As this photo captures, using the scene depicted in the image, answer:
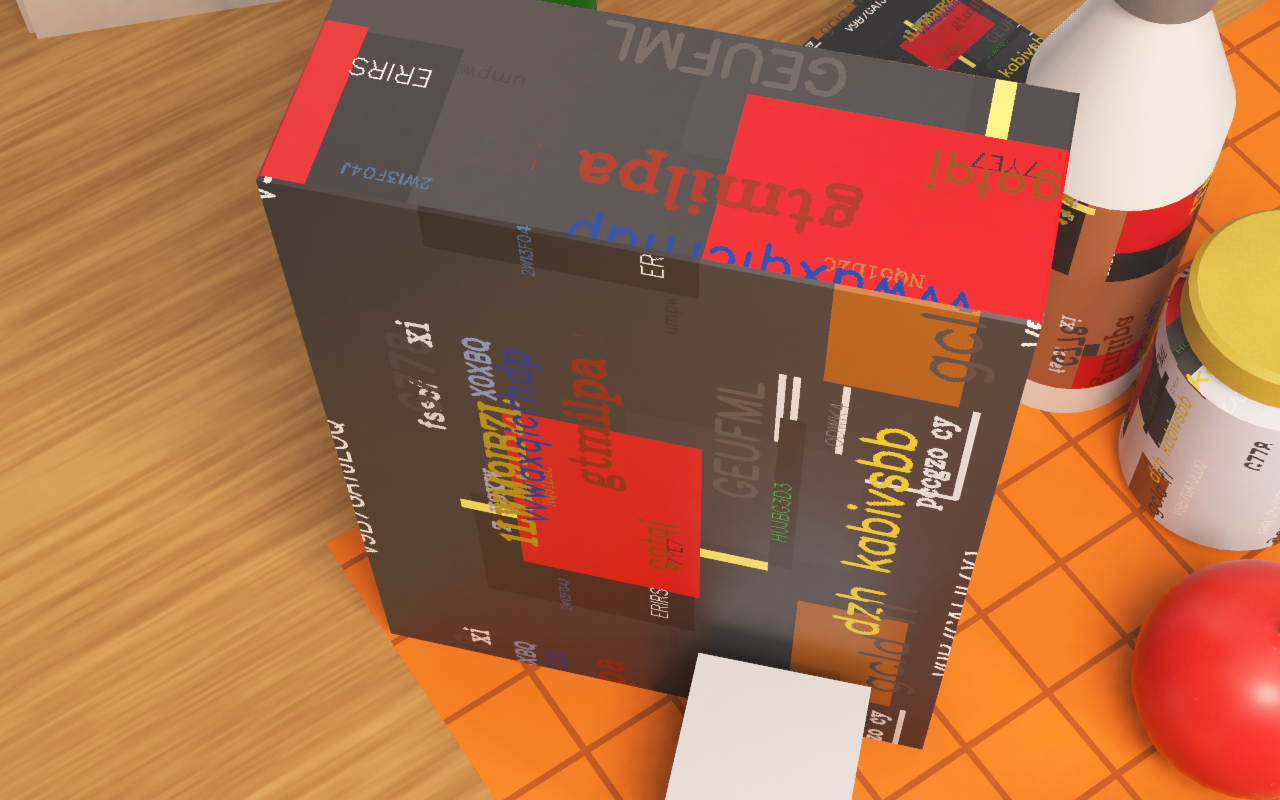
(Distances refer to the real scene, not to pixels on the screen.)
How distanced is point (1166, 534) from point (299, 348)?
11.33 inches

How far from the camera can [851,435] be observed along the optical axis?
1.459 feet

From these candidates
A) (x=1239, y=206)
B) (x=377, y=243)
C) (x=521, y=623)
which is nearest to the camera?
(x=377, y=243)

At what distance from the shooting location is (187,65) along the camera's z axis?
0.729 meters

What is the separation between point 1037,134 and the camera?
16.41 inches

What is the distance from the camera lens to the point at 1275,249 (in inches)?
21.99

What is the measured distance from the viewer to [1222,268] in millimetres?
555

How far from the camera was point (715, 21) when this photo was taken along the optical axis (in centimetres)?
73.6

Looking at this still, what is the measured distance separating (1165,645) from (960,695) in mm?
70

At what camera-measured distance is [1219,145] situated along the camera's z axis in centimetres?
54.6

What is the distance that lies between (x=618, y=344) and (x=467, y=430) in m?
0.066

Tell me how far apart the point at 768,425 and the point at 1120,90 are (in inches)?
5.96

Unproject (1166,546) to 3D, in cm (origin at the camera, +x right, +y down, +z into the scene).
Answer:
(16.4, 4.6, 62.0)

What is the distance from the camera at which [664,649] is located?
56.9cm

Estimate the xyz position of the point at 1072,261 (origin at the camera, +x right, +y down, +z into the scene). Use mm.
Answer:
(125, -40, 577)

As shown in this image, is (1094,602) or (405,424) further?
(1094,602)

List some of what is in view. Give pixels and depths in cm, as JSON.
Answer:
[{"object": "box", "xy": [665, 334], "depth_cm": 42.8}]
